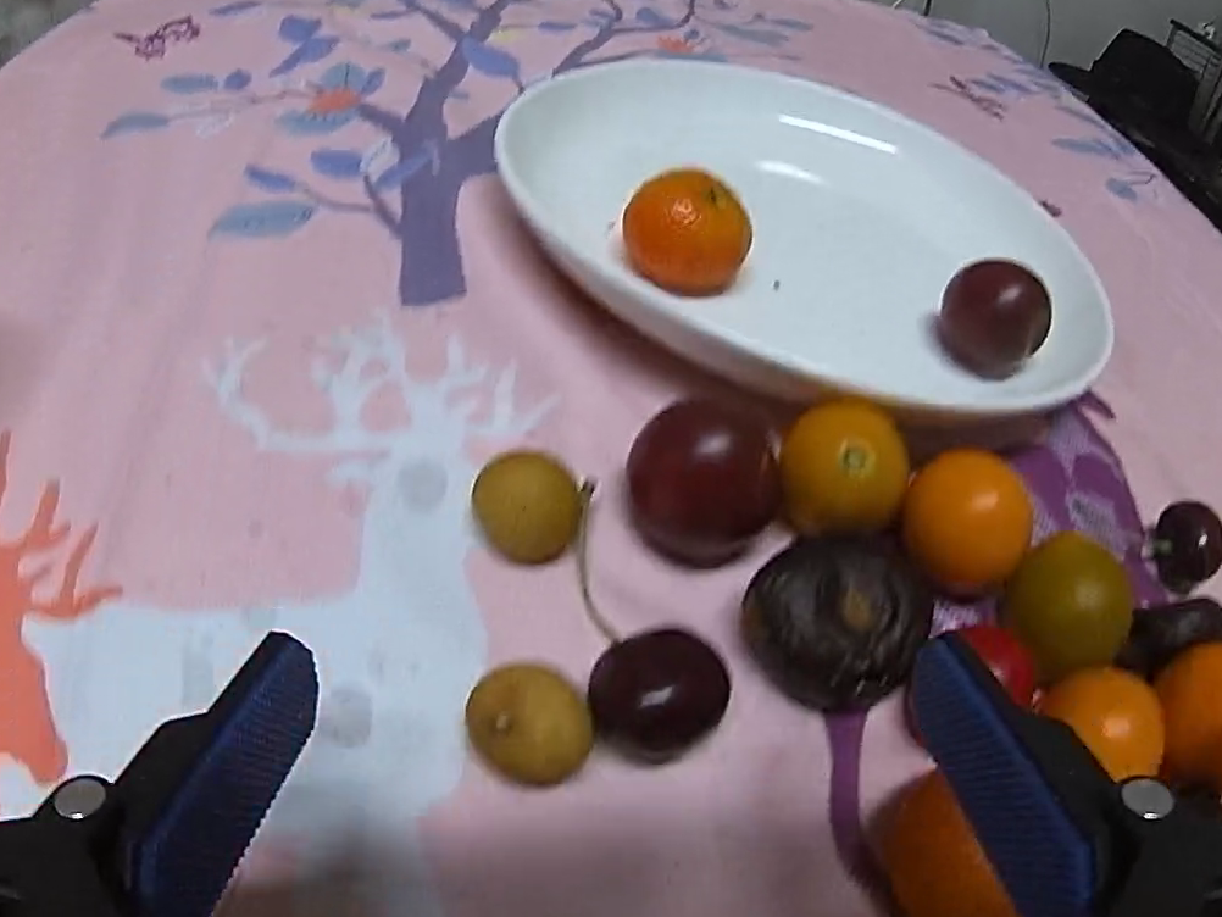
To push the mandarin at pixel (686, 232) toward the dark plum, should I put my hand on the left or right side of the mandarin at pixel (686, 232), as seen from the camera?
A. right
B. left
B
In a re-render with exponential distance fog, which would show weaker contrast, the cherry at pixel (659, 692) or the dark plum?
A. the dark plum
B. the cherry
A
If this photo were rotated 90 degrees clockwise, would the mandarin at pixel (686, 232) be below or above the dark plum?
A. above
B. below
A
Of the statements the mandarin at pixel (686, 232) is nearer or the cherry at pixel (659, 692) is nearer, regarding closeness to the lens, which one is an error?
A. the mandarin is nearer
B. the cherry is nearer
A
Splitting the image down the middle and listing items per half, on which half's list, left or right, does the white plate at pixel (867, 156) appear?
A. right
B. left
A
